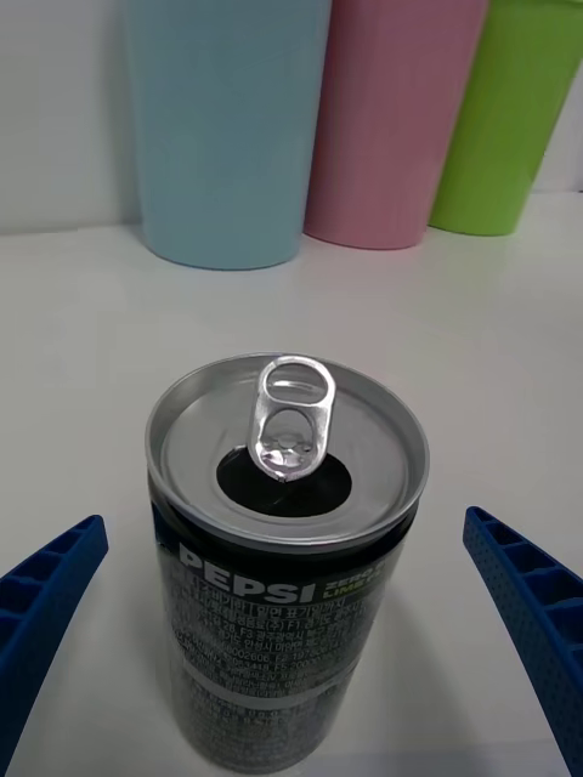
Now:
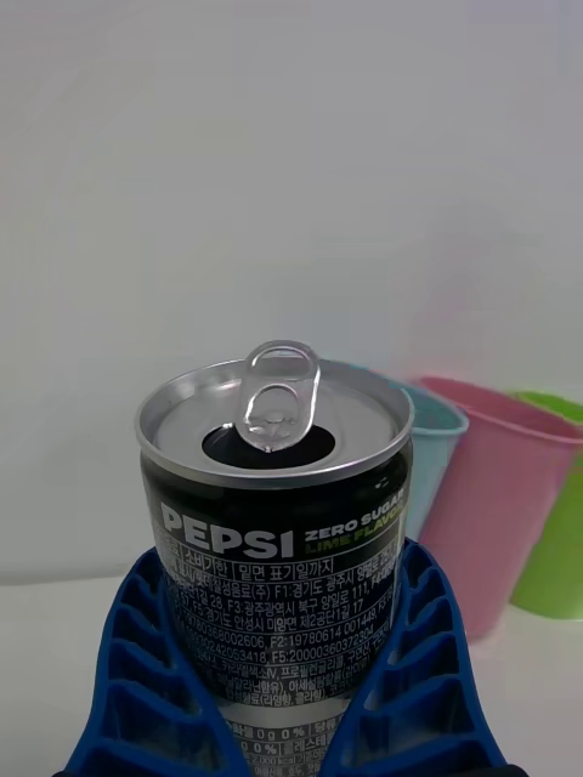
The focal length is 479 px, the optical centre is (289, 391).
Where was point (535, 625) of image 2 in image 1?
[464, 240]
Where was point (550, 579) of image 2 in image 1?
[479, 194]
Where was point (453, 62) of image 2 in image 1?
out of view
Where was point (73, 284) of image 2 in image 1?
out of view
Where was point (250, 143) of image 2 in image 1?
out of view
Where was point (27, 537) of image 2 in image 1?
out of view
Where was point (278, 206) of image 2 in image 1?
out of view
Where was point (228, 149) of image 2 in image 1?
out of view
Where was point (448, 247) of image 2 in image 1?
out of view
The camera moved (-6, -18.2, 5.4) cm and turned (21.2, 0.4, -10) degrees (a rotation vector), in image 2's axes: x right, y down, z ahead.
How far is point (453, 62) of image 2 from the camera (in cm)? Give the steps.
In image 1: out of view, so can't triangulate
Depth ≈ 41.0 cm
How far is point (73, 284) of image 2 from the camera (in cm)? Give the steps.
In image 1: out of view, so can't triangulate
Depth ≈ 33.9 cm
